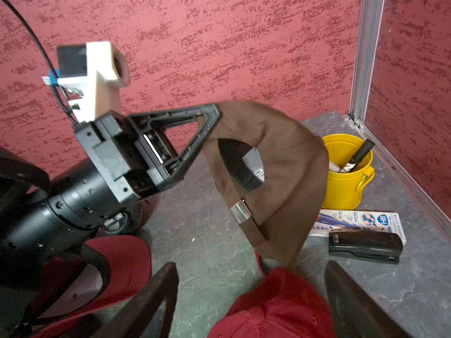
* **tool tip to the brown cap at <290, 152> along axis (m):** 0.126
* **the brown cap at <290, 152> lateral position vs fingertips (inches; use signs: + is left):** -1.5
